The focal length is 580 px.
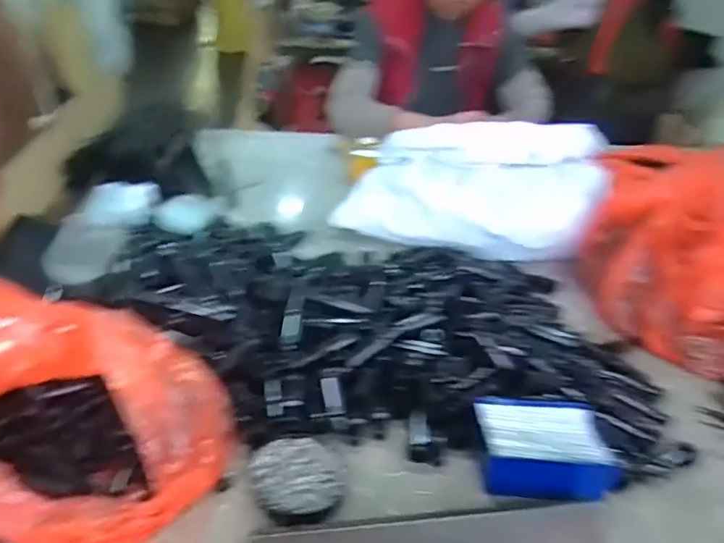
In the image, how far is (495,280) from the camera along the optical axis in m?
0.824

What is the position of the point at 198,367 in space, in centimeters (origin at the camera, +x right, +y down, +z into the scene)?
(-14.6, 8.5, 50.8)

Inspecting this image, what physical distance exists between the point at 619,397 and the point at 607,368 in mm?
36

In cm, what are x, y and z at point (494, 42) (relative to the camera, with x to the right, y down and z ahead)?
(33.2, -58.0, 150.0)

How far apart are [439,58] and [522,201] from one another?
2.617 ft

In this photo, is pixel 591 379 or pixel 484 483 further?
pixel 591 379

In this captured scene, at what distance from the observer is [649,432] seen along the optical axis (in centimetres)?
61.9

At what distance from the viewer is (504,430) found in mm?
525

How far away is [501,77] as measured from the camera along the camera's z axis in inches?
64.84

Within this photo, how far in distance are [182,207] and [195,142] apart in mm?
420

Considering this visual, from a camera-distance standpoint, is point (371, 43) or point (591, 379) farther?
point (371, 43)

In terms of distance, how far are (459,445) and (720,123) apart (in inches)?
84.37

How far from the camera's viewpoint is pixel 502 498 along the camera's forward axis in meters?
0.526

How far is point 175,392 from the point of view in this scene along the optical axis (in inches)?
19.21

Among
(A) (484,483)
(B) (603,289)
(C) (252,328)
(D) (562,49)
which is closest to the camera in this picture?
(A) (484,483)

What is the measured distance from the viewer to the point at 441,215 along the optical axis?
0.886 m

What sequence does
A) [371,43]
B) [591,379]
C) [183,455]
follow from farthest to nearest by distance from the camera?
[371,43] → [591,379] → [183,455]

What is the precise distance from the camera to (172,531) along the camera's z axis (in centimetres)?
44.1

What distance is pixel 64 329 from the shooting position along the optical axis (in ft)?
1.493

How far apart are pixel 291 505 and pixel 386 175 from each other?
0.575 meters

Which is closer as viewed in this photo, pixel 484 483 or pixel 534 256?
pixel 484 483

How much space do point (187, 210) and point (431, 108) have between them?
36.22 inches

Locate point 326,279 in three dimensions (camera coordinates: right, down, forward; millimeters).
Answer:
(-42, 9, 690)
